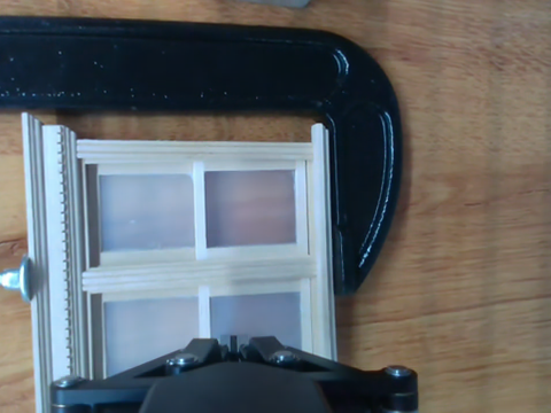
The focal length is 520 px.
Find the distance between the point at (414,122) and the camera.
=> 30 centimetres from the camera.
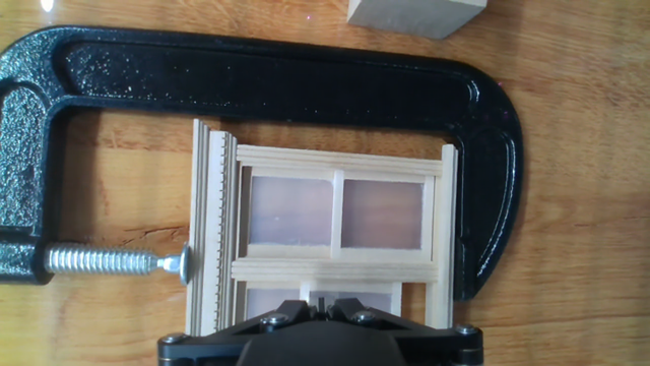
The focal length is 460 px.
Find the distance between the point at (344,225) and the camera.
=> 27 centimetres from the camera.
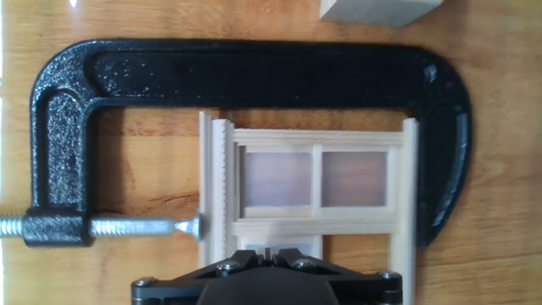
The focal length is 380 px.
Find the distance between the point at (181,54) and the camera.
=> 25 centimetres from the camera.
